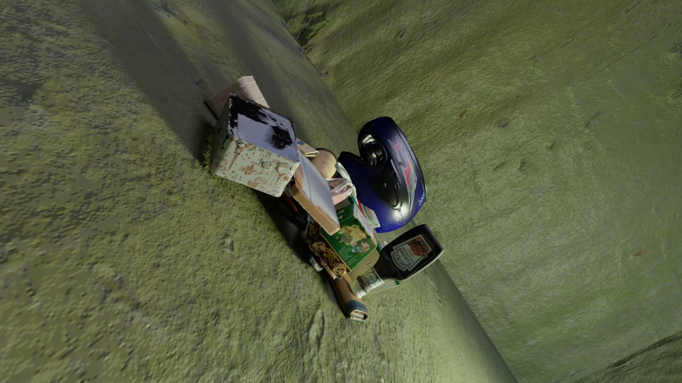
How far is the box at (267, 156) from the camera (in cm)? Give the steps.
Opposite edges: (210, 159), (340, 226)
Actual size ~ 25.9 cm
Apparent size = sqrt((340 - 210)**2 + (226 - 159)**2) = 146 px
Focal length ~ 490 px
Depth = focal length * actual size / apparent size = 490 * 25.9 / 146 = 86.9 cm
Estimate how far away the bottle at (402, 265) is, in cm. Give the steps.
Opposite edges: (352, 292), (435, 237)
Actual size ~ 19.7 cm
Apparent size = sqrt((435 - 352)**2 + (292 - 237)**2) = 100 px
Depth = focal length * actual size / apparent size = 490 * 19.7 / 100 = 96.5 cm
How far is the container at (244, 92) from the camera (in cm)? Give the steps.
Opposite edges: (212, 114), (259, 89)
Actual size ~ 10.5 cm
Apparent size = sqrt((259 - 212)**2 + (114 - 89)**2) = 53 px
Depth = focal length * actual size / apparent size = 490 * 10.5 / 53 = 97.1 cm
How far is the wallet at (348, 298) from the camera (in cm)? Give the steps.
Opposite edges: (328, 272), (361, 321)
Actual size ~ 12.0 cm
Apparent size = sqrt((361 - 328)**2 + (321 - 272)**2) = 59 px
Depth = focal length * actual size / apparent size = 490 * 12.0 / 59 = 99.7 cm
